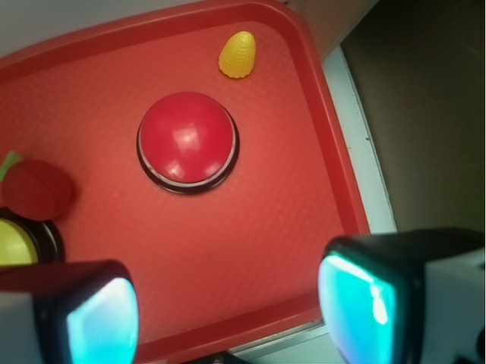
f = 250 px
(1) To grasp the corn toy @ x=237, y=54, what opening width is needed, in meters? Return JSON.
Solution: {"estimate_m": 0.028}
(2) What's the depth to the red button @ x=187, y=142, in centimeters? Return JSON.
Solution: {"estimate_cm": 18.1}
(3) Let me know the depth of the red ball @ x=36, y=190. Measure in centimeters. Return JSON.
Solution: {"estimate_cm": 17.0}
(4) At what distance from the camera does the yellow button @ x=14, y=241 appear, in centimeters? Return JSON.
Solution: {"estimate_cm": 17.2}
